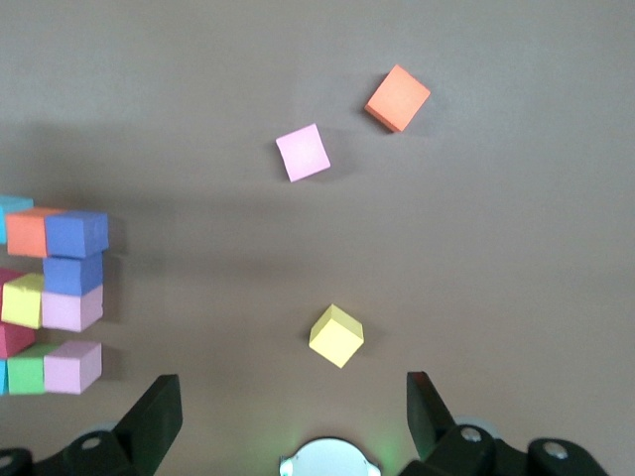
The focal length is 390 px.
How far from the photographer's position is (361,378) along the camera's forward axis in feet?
2.204

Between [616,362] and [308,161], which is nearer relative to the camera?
[308,161]

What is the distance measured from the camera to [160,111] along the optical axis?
578mm

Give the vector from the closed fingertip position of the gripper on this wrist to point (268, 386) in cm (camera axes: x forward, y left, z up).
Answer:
(52.0, 8.1, -20.2)

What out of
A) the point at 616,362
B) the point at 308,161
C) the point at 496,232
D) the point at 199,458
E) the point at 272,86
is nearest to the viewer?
the point at 308,161

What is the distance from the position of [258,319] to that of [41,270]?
0.381 metres

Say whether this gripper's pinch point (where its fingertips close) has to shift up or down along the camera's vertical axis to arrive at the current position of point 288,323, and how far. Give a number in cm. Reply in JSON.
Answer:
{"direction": "down", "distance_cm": 8.3}

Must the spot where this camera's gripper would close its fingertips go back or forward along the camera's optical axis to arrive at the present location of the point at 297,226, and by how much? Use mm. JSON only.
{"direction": "forward", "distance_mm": 447}

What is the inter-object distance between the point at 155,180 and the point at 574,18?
2.131 ft

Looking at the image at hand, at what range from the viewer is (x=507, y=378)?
2.164 feet

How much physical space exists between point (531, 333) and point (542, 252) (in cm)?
14.2

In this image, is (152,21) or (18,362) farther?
(18,362)

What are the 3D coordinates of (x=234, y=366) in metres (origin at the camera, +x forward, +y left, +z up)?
(0.678, 0.151, -0.225)

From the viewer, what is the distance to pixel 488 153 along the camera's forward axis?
570 mm

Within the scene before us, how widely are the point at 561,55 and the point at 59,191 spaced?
2.579ft

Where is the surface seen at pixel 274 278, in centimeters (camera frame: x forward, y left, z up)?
(63.4, 7.5, -6.4)

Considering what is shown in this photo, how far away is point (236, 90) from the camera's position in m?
0.566

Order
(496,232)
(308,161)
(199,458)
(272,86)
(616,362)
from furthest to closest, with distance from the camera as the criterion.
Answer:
(199,458) > (616,362) > (496,232) > (272,86) > (308,161)

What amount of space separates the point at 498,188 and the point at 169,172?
509 mm

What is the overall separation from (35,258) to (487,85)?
77.3cm

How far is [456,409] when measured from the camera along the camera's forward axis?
2.228 feet

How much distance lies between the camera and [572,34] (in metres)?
0.526

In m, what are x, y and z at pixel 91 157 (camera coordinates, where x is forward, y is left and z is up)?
(0.599, 0.359, 0.130)

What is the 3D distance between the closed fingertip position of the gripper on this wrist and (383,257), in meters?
0.468

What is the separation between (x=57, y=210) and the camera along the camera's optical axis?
60.6 cm

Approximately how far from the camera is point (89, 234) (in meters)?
0.572
